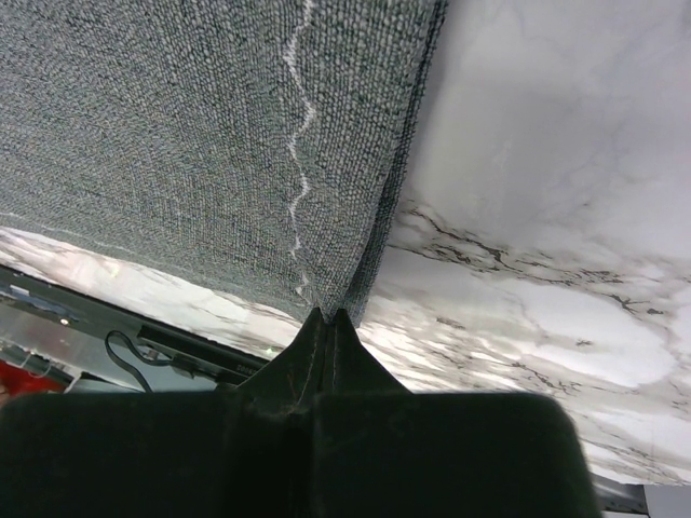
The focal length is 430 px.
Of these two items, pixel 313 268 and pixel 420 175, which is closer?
pixel 420 175

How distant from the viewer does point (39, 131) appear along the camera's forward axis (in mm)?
126

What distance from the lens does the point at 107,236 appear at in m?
0.178

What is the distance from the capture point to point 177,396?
34 millimetres

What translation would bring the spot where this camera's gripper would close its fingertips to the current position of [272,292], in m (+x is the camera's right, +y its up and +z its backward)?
(-0.026, 0.006, -0.029)

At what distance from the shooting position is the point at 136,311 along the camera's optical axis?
28.7 centimetres

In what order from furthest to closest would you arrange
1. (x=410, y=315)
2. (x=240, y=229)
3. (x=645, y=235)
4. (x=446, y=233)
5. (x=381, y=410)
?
(x=410, y=315) → (x=240, y=229) → (x=446, y=233) → (x=645, y=235) → (x=381, y=410)

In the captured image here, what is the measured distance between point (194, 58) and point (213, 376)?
0.293 meters

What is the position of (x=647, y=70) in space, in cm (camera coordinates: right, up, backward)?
(4.5, 2.9, -6.3)

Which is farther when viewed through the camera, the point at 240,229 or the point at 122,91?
the point at 240,229

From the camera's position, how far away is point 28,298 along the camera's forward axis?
354mm

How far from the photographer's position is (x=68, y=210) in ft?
0.546

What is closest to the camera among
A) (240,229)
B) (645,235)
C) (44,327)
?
(645,235)

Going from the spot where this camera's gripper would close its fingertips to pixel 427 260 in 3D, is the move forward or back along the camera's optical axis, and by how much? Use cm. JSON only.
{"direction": "back", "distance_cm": 2.4}

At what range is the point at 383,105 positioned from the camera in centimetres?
8.1

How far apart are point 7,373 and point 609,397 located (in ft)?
3.901

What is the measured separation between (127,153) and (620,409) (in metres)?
0.213

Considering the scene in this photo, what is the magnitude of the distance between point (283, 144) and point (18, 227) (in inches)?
6.81

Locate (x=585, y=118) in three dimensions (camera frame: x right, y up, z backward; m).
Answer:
(0.041, 0.025, -0.072)

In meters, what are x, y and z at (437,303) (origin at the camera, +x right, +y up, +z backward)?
(0.031, -0.015, -0.147)

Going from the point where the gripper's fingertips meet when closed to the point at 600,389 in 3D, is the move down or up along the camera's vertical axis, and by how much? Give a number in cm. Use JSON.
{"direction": "down", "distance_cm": 3.1}

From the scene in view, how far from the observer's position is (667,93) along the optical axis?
0.212 feet

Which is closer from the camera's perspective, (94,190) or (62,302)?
(94,190)

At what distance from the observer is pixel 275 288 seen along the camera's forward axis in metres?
0.171

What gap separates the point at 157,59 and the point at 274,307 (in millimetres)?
123

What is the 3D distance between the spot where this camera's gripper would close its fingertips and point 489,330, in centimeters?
5.7

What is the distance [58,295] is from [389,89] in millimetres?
331
